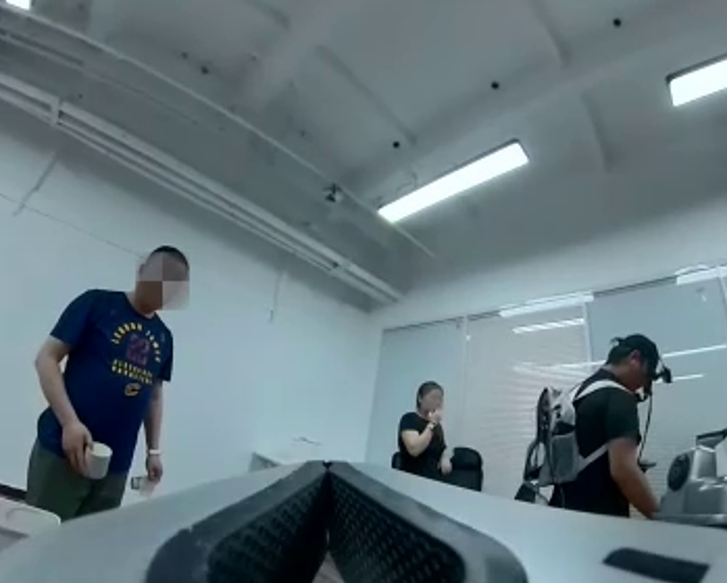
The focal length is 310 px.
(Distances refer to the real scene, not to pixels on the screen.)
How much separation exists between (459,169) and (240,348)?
2343 millimetres

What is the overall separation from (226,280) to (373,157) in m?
1.954

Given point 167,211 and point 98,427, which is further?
point 167,211

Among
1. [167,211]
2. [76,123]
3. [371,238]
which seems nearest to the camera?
[76,123]

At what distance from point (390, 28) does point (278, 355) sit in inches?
117.79

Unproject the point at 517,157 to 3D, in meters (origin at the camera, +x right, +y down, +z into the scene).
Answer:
(1.000, -0.862, 1.877)

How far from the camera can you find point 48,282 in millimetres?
1656

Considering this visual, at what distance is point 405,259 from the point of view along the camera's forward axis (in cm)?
398.2

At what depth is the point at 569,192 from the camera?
2747 mm

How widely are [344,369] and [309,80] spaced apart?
117.39 inches

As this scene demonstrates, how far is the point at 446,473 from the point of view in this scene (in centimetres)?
218.0

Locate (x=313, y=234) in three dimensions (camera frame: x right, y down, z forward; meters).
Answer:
(-0.546, -0.641, 3.403)

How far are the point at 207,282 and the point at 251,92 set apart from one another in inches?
71.43

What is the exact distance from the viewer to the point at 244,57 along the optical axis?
2.205 meters

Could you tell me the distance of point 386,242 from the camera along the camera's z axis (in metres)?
3.900

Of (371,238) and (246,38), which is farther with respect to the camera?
(371,238)

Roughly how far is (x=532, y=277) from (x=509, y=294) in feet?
0.841

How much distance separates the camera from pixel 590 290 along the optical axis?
2.323m

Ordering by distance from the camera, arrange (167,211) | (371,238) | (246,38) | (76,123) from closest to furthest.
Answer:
(76,123) → (246,38) → (167,211) → (371,238)

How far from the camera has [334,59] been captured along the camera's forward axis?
7.381 feet

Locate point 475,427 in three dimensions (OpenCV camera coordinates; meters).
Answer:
(1.000, 1.169, 2.539)

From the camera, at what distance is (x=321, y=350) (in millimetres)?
3377

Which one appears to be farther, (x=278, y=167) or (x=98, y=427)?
(x=278, y=167)
